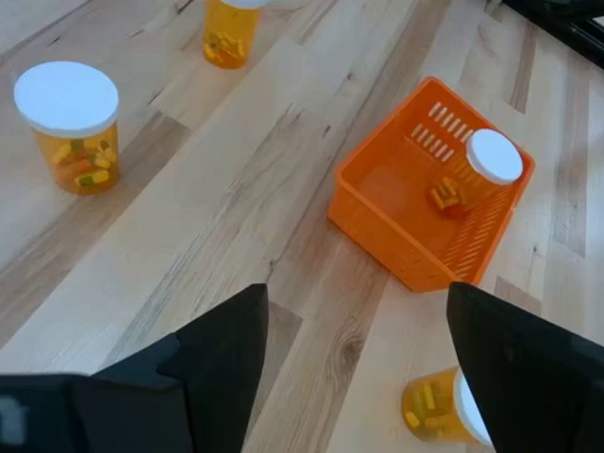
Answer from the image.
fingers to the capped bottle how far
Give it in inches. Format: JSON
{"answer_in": 9.1}
